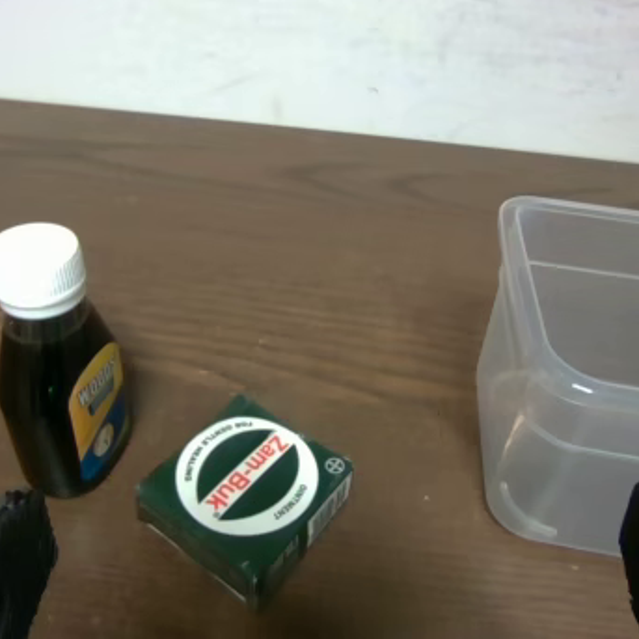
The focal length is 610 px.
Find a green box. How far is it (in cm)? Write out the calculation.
Position in the image: (248, 494)
Endpoints: (192, 557), (291, 430)
Span in the image = sqrt((291 - 192)^2 + (557 - 430)^2) = 161 px
Physical span ≈ 6.3 cm
Depth = focal length * physical span / span in the image = 610 * 6.3 / 161 = 23.9 cm
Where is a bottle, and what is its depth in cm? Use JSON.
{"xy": [54, 388], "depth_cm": 21.7}
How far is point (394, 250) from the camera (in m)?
0.429
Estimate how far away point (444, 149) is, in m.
0.574
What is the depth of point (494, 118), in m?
0.568
